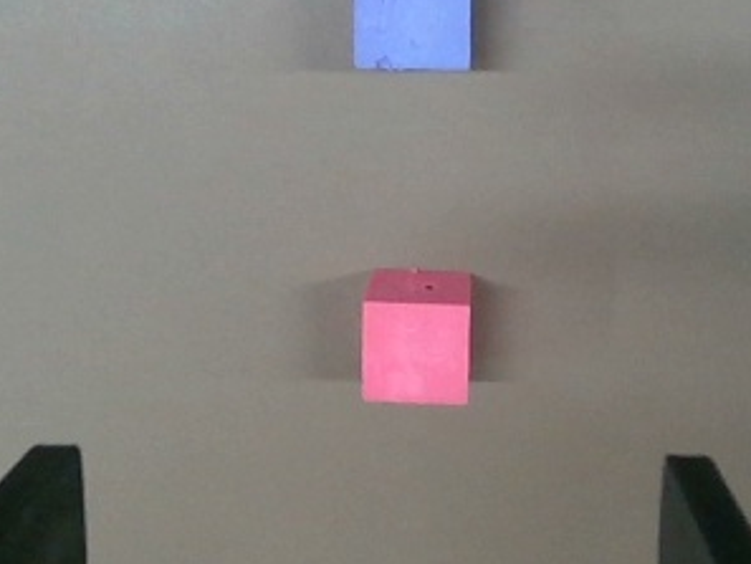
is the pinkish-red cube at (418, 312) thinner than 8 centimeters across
yes
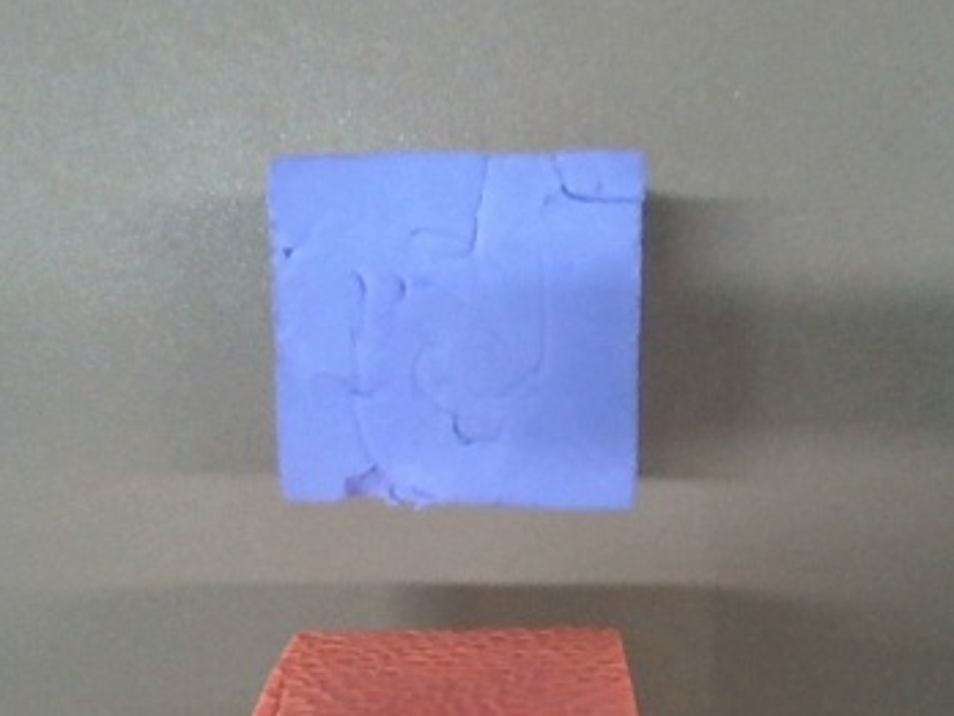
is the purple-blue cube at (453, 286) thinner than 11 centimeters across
yes
